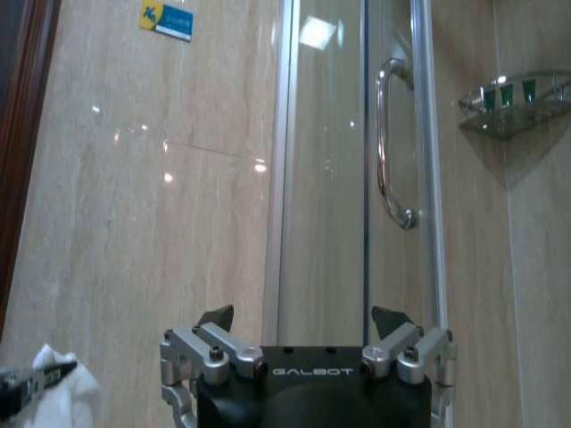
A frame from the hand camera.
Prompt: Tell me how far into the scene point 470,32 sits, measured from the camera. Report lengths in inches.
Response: Maybe 44.2in.

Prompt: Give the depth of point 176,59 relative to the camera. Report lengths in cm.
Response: 72.2cm, roughly.

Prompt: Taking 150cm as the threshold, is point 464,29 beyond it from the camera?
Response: No.

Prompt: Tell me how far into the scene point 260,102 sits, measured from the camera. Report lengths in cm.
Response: It's 78.0cm away.

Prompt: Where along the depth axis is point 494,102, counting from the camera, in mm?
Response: Estimated at 1006mm.

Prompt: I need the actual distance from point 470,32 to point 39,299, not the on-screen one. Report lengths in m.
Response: Roughly 1.476m.

